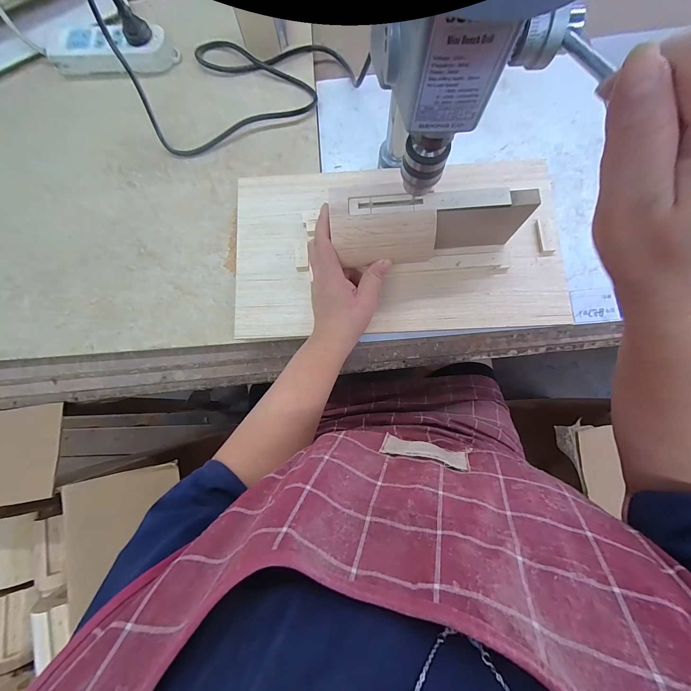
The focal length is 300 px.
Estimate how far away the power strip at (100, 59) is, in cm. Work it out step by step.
Endpoints: (46, 56), (179, 52)
True size ≈ 19.3 cm
Size in pixels = √((179 − 46)² + (56 − 52)²) = 133 px
Depth = focal length × true size ÷ size in pixels = 300 × 19.3 ÷ 133 = 43.5 cm
